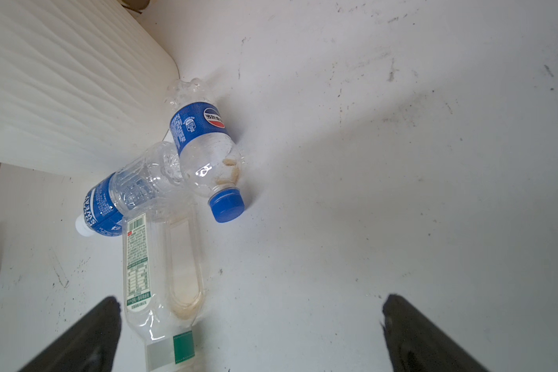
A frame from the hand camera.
**If the image were rotated 90 degrees counterclockwise, would the green-and-white label located at (138,266) be above or below the blue cap located at (227,205)?**
below

**Would a gripper nudging the green-and-white label located at (138,266) straight to the image's vertical midline push it right or left?**
right

**With y measured upward from the image's bottom edge, is the y of the green-and-white label located at (138,266) greater than the y of the blue cap located at (227,205)?**
no

**To bring the white cap located at (85,226) horizontally closer to the blue cap located at (227,205), is moving it rightward in the image the wrong way?**
no

